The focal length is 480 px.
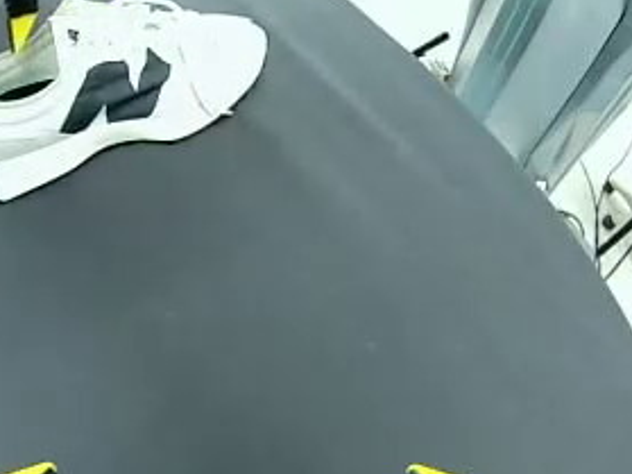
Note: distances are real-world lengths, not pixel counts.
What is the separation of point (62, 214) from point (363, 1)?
7.012ft

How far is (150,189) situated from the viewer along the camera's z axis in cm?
36.2

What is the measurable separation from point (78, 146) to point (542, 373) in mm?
417

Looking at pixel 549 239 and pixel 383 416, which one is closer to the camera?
pixel 383 416

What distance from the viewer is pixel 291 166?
1.319ft

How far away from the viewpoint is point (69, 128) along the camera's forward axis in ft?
1.059

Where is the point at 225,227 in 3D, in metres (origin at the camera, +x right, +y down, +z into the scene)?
(-0.068, -0.007, 0.355)

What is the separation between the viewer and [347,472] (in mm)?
278

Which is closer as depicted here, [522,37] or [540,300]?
[540,300]

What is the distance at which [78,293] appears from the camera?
30.1 centimetres

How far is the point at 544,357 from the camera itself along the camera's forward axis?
35.8cm

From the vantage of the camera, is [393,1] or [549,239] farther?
[393,1]

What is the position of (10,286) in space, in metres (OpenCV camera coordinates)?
(-0.218, 0.032, 0.291)

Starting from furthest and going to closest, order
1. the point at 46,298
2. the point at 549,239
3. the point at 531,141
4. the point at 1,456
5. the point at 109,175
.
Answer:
the point at 531,141, the point at 549,239, the point at 109,175, the point at 46,298, the point at 1,456

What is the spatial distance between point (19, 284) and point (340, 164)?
279 millimetres

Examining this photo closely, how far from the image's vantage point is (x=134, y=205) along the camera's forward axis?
35.1 cm

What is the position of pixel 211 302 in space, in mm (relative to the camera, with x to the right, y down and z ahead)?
(-71, 45, 321)

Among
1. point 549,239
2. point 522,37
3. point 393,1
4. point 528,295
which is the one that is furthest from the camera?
point 393,1

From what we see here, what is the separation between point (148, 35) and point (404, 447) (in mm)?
358

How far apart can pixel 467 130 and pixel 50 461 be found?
0.479 m

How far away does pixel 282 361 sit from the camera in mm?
309

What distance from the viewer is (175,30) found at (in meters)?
0.362

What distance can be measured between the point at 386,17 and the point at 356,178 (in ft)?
6.349
